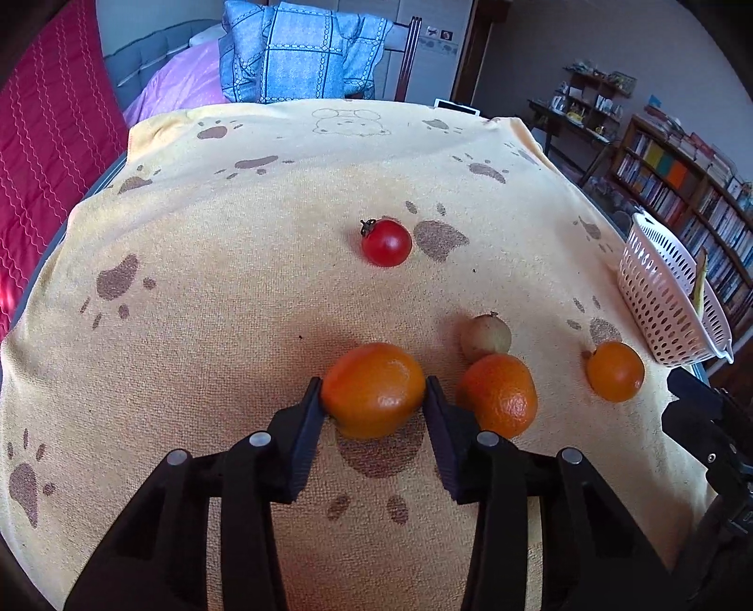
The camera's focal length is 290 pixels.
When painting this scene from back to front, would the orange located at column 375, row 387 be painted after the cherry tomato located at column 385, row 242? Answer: yes
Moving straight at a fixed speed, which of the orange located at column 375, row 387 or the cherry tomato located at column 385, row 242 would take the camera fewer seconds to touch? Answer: the orange
